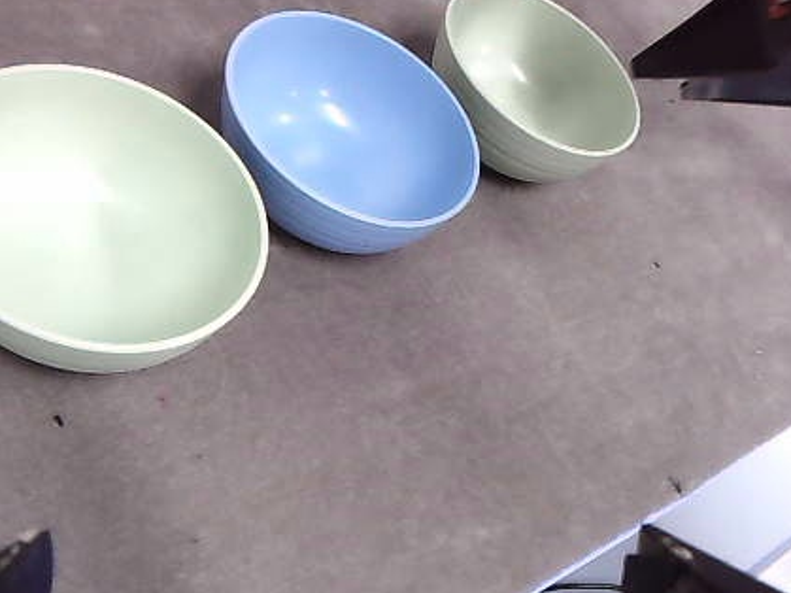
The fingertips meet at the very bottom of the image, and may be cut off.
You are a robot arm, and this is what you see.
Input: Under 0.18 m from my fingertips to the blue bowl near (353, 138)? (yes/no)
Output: No
